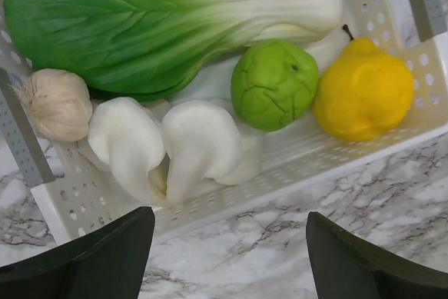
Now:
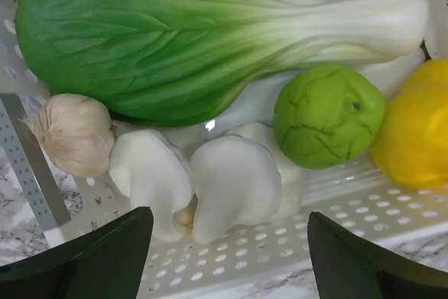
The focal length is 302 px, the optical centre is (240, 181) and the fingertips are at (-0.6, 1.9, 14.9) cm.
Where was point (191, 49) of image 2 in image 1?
[157, 27]
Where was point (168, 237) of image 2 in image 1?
[144, 195]
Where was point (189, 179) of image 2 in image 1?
[161, 136]
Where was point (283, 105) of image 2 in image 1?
[236, 75]
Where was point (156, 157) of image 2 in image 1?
[130, 120]
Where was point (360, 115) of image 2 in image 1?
[297, 74]
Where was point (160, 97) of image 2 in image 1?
[132, 70]
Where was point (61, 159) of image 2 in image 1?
[46, 122]
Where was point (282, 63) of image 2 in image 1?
[233, 40]
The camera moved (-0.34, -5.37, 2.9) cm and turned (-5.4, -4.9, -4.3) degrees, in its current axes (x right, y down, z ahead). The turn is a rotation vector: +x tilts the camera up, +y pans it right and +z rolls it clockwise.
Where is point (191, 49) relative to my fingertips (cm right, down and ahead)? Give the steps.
Match in image 1: (157, 27)
Lens distortion: small
Without the rotation = (157, 27) rotated by (5.4, 4.9, 4.3) degrees = (194, -13)
Disparity in y = -13 − 49 = -62 px
Pixels from centre = -13 − 181 = -194 px
Depth = (focal length × move down − pixels from centre × move ahead) / disparity = (302 × (-5.37) − (-194) × 2.9) / (-62) = (-1621.74 − (-562.6)) / (-62) = -1059.14 / (-62) = 17.1 cm
Right of the camera = (x − centre x) × depth / focal length = (191 − 240) × 17.1 / 302 = -2.8 cm
Down from the camera = (y − centre y) × depth / focal length = (49 − 181) × 17.1 / 302 = -7.5 cm
From the fingertips = (right, down, depth) − fingertips = (-2.8, -7.5, 17.1) − (-0.6, 1.9, 14.9) = (-2.2, -9.4, 2.2) cm
Between the fingers? no
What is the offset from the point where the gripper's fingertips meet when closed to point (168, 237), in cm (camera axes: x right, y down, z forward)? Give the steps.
Match in image 1: (144, 195)
Lens distortion: small
Without the rotation = (144, 195) rotated by (5.4, 4.9, 4.3) degrees = (172, 160)
Disparity in y = 160 − 237 = -77 px
Pixels from centre = 160 − 181 = -21 px
Depth = (focal length × move down − pixels from centre × move ahead) / disparity = (302 × (-5.37) − (-21) × 2.9) / (-77) = (-1621.74 − (-60.9)) / (-77) = -1560.84 / (-77) = 20.3 cm
Right of the camera = (x − centre x) × depth / focal length = (168 − 240) × 20.3 / 302 = -4.8 cm
Down from the camera = (y − centre y) × depth / focal length = (237 − 181) × 20.3 / 302 = 3.8 cm
From the fingertips = (right, down, depth) − fingertips = (-4.8, 3.8, 20.3) − (-0.6, 1.9, 14.9) = (-4.2, 1.9, 5.4) cm
Between the fingers? no
